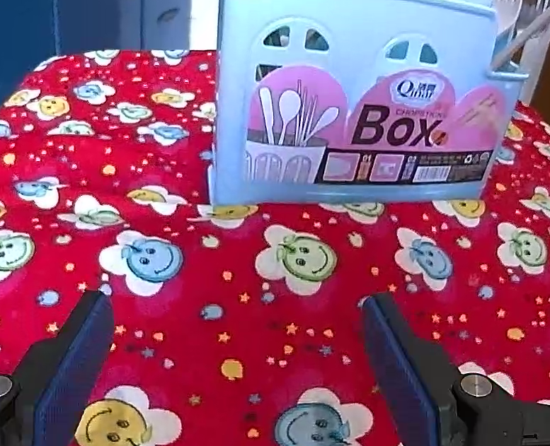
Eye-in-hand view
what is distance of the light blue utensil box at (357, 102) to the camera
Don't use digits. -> twenty-one centimetres
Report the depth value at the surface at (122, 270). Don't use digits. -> twenty centimetres
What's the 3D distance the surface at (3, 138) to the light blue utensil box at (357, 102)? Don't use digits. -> twenty-five centimetres
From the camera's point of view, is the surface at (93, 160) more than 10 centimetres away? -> yes
